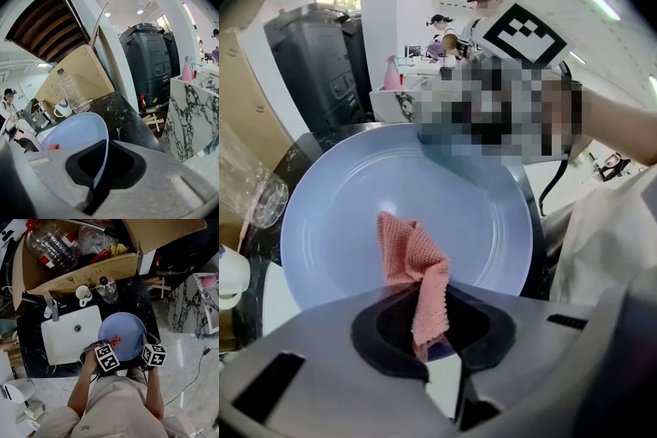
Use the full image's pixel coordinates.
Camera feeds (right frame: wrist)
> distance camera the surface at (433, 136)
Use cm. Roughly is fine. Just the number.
15
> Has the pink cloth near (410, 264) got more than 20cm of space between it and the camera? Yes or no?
no
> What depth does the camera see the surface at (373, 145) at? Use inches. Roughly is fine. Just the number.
6
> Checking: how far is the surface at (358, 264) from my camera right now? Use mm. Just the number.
112
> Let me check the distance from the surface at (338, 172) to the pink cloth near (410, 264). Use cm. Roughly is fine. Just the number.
15
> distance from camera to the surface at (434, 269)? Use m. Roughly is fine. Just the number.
0.10
